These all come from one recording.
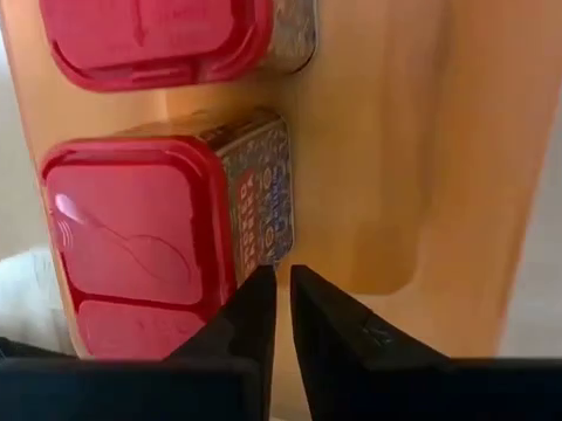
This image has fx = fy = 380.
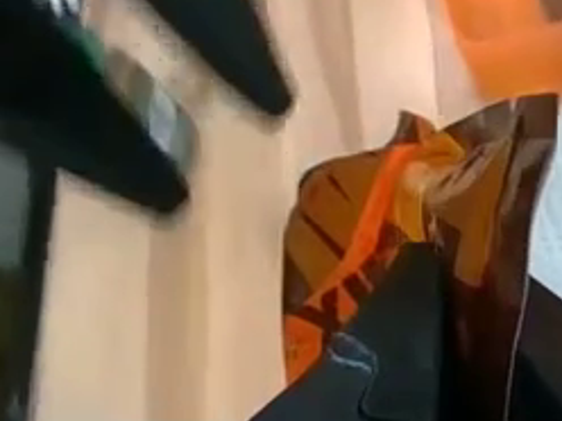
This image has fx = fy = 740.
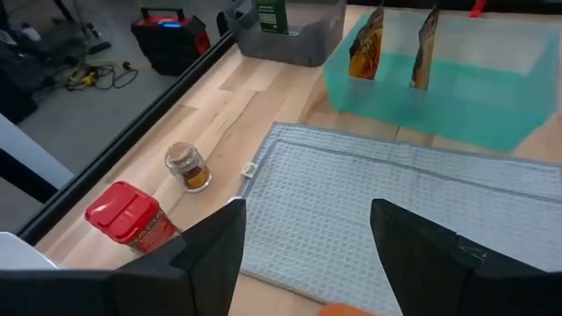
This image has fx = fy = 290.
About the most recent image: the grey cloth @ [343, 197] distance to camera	32.2 centimeters.
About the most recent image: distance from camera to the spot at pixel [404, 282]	8.2 centimeters.
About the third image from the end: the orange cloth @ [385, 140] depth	15.2 centimeters.
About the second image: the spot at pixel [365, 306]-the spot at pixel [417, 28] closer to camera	The spot at pixel [365, 306].
